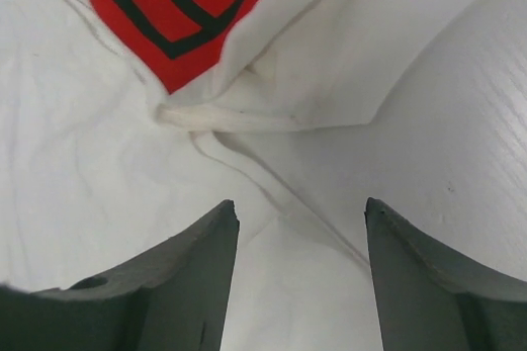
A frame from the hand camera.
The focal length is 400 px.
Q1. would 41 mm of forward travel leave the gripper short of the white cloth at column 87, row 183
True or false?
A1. True

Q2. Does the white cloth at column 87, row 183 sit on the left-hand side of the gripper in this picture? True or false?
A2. True

